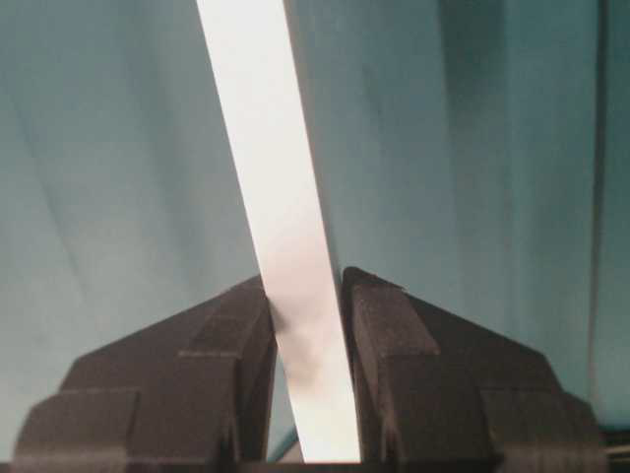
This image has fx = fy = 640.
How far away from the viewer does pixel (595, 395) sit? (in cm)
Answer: roughly 44.5 cm
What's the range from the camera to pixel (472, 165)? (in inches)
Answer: roughly 15.0 in
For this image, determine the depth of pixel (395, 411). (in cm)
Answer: roughly 8.8 cm
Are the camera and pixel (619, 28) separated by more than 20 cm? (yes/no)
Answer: yes
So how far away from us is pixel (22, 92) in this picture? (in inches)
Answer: roughly 14.4 in
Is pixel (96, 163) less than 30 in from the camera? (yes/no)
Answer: yes
